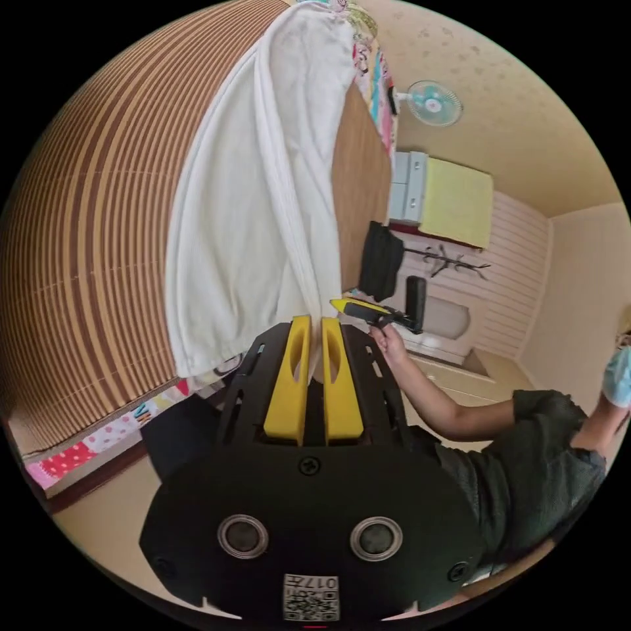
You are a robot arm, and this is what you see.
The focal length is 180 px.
Operator: Need depth of the point at (338,200) from the camera. Answer in millimetres. Leave out the unit.
Robot: 499
Operator: Need depth of the point at (338,194) from the camera. Answer in millimetres. Leave out the unit.
Robot: 482
Operator: Need depth of the point at (376,454) from the camera. Answer in millimetres. Leave out the unit.
Robot: 49
Operator: Need depth of the point at (358,465) from the camera. Answer in millimetres. Leave out the unit.
Robot: 46
Operator: Need depth of the point at (347,459) from the camera. Answer in millimetres. Leave out the unit.
Robot: 48
Operator: Need depth of the point at (305,451) from the camera. Answer in millimetres. Leave out the unit.
Robot: 51
